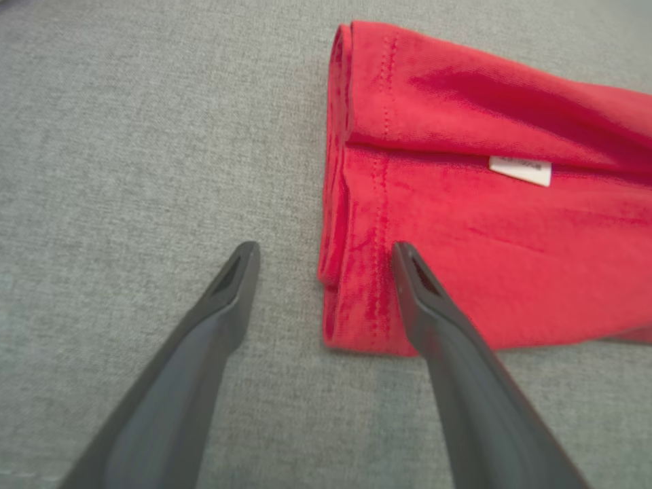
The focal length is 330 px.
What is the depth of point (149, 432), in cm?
5.5
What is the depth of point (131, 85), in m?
0.127
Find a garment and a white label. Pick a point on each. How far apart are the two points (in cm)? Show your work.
Garment: at (601, 255), depth ≈ 11.8 cm
White label: at (531, 170), depth ≈ 12.7 cm
Offset across the image ≈ 3.9 cm
Depth offset = 12.7 - 11.8 = 0.9 cm
Straight-line distance = sqrt(offset across the image^2 + depth offset^2) = sqrt(3.9^2 + 0.9^2) = 4.0 cm
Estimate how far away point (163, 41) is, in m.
0.142
